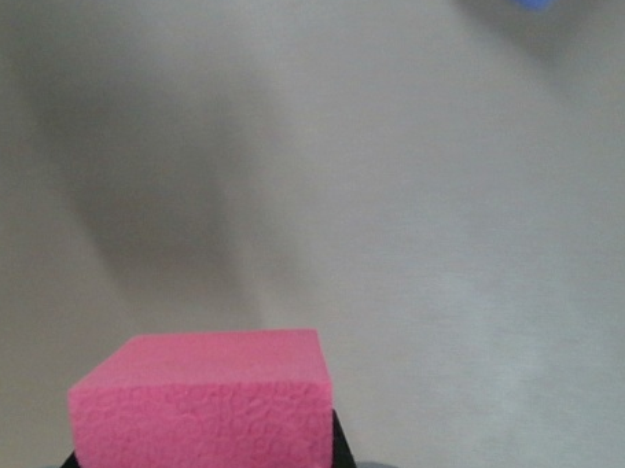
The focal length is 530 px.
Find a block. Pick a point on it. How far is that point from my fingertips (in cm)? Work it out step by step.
Where the fingertips would meet: at (219, 430), depth ≈ 16.4 cm
Block: at (203, 446), depth ≈ 11.7 cm
Ahead = object depth - fingertip depth = 11.7 - 16.4 = -4.7 cm
Right of the fingertips ≈ 0.0 cm
Down from the fingertips ≈ -1.4 cm
Distance = sqrt(ahead^2 + right^2 + down^2) = sqrt((-4.7)^2 + 0.0^2 + (-1.4)^2) = 4.9 cm
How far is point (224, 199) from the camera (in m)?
0.292
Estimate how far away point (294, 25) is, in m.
0.281
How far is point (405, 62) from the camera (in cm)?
27.6
